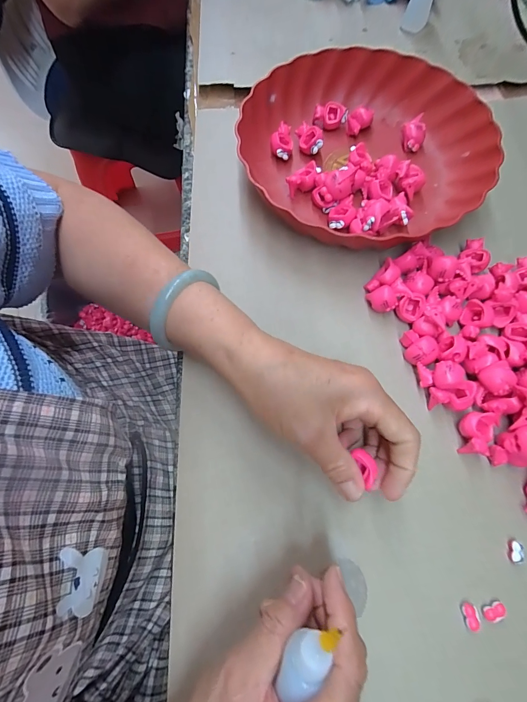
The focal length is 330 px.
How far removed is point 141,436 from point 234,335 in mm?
156

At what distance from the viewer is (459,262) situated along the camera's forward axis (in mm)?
281

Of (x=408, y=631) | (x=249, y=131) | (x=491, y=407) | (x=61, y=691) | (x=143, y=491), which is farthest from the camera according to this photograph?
(x=249, y=131)

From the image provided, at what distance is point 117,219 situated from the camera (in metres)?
0.254

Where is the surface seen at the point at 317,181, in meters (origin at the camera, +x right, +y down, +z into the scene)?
(0.053, -0.169, 0.327)

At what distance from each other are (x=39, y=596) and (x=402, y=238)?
328 mm

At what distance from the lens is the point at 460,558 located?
0.778 ft

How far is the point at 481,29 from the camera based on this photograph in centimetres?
45.3

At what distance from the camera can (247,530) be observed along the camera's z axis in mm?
244

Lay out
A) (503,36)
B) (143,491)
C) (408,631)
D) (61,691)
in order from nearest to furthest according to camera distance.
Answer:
(61,691) < (408,631) < (143,491) < (503,36)

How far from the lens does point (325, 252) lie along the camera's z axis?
321 millimetres

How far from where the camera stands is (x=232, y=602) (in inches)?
8.84

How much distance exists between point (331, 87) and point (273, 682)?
1.726 feet

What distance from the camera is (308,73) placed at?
0.364 metres

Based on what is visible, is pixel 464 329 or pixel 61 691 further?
pixel 464 329

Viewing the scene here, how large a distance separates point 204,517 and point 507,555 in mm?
220

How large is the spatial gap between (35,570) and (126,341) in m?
0.255

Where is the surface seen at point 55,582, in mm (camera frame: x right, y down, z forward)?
(-105, 117, 166)

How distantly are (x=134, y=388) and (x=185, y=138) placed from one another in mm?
295

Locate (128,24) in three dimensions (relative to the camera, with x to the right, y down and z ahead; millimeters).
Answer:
(-244, -590, 593)

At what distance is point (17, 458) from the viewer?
6.26 inches

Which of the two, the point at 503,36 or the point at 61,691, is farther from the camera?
the point at 503,36

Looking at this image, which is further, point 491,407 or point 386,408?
point 491,407
